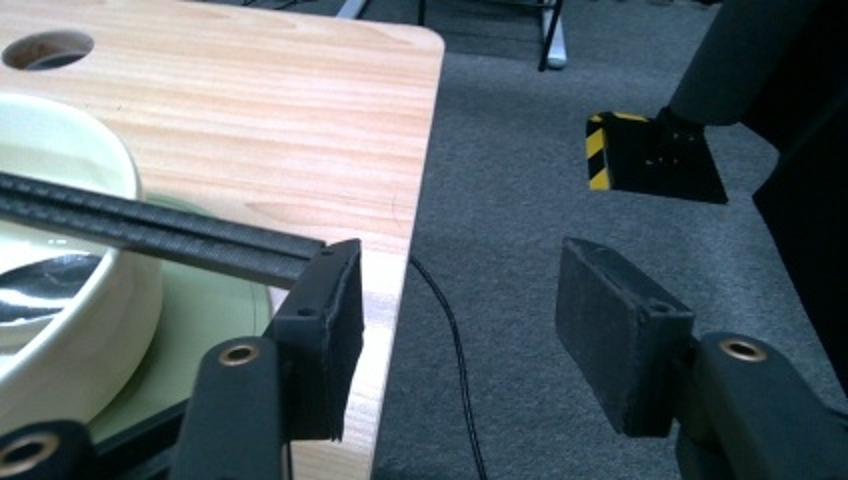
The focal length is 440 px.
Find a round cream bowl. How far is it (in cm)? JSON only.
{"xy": [73, 355], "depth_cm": 10.2}
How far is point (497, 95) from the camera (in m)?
1.386
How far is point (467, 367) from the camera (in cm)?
83.3
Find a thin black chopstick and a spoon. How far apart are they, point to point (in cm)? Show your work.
Thin black chopstick: at (249, 253), depth ~ 10.4 cm
Spoon: at (39, 285), depth ~ 14.0 cm
Gap across the image ~ 8.4 cm
Depth gap = 14.0 - 10.4 = 3.6 cm
Straight-line distance = sqrt(gap across the image**2 + depth gap**2) = sqrt(8.4**2 + 3.6**2) = 9.1 cm
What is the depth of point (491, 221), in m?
1.062
